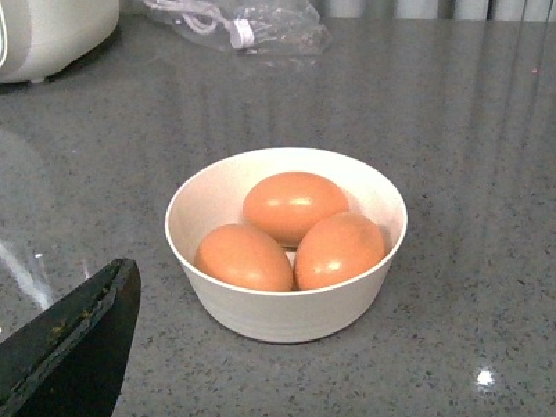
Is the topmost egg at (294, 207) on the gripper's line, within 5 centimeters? No
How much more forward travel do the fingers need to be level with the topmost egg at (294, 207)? 6.4 inches
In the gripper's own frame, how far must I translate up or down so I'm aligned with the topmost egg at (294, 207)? Down by 3.9 inches
